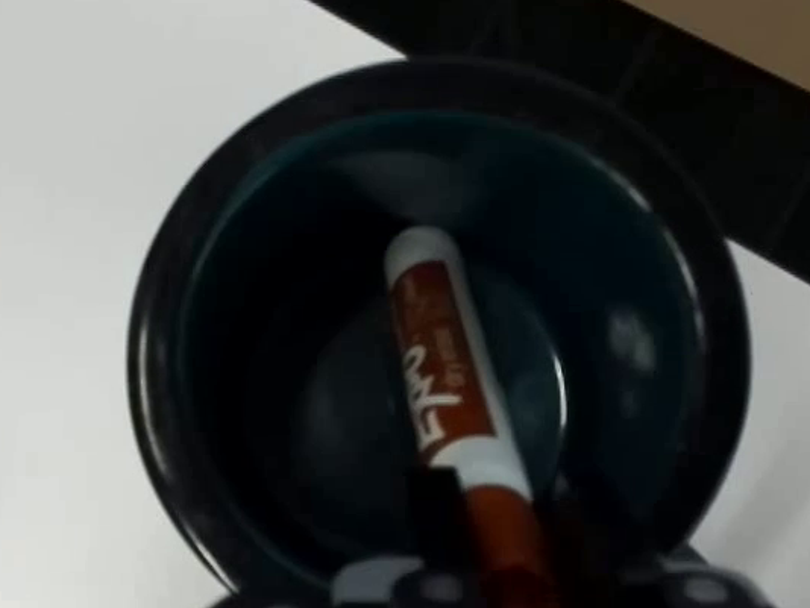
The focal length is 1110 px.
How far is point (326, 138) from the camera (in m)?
0.188
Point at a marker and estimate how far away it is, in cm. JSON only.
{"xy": [440, 346], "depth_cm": 20.5}
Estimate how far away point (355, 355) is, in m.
0.264
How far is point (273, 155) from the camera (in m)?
0.184
